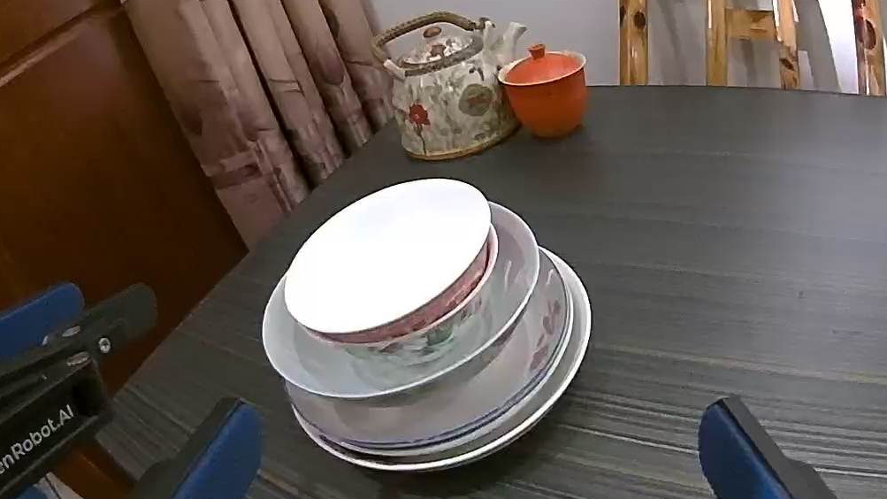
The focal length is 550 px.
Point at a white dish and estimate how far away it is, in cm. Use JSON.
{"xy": [395, 248], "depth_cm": 26.9}
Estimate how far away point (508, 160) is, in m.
0.51
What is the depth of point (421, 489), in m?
0.26
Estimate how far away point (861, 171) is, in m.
0.36
